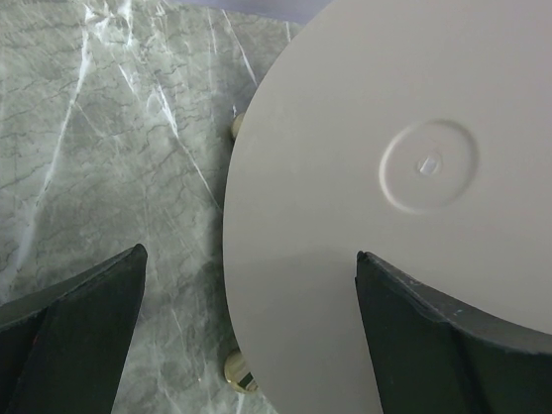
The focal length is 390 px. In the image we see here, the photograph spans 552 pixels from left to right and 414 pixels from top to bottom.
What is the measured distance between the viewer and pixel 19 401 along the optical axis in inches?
2.83

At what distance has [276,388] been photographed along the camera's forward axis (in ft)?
0.60

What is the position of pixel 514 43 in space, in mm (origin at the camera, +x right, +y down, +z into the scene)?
(87, -59, 142)

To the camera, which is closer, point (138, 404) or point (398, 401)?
point (398, 401)

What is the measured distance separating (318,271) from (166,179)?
99 millimetres

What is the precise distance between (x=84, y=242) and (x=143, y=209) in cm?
3.6

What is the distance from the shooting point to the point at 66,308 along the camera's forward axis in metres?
0.09

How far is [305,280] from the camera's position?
188 mm

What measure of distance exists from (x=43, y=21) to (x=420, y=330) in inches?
8.18

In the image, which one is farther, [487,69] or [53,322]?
[487,69]

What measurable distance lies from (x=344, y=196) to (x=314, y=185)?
0.058 ft

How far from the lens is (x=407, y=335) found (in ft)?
0.32

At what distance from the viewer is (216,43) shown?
27.9cm

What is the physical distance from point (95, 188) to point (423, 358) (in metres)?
0.16

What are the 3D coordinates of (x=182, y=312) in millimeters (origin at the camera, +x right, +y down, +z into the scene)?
(-50, 57, 205)

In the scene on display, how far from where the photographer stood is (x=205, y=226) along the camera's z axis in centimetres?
23.2

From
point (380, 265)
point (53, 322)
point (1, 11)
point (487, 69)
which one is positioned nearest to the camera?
point (53, 322)

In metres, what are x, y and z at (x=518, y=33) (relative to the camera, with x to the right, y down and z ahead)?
(0.088, -0.063, 0.142)

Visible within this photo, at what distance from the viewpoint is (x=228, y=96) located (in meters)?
0.28

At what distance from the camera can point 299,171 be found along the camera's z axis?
0.20 metres

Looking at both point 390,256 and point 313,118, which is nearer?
point 390,256

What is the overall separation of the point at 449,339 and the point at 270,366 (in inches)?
5.14

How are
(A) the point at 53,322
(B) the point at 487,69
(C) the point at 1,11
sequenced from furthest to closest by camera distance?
(C) the point at 1,11
(B) the point at 487,69
(A) the point at 53,322
